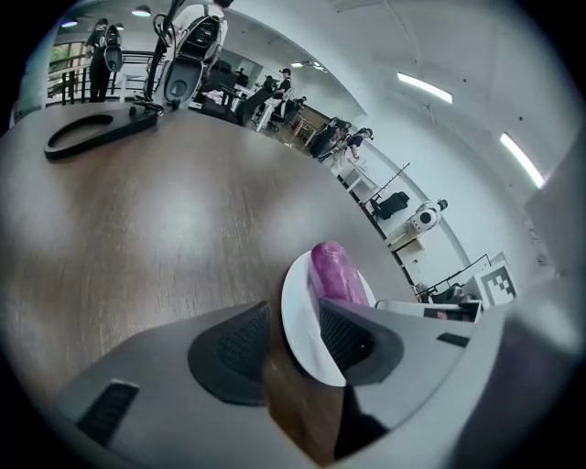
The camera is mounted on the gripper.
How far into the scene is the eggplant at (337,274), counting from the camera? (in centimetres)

The depth is 12.3 centimetres.

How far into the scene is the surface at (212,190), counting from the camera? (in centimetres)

The depth is 15.1 centimetres.

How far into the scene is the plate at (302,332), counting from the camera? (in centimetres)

The depth is 10.5 centimetres.

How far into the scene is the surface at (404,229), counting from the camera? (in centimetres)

The depth is 256.0 centimetres.

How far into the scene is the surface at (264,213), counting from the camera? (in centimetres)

The depth is 17.8 centimetres.

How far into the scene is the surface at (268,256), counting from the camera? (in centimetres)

The depth is 14.3 centimetres.

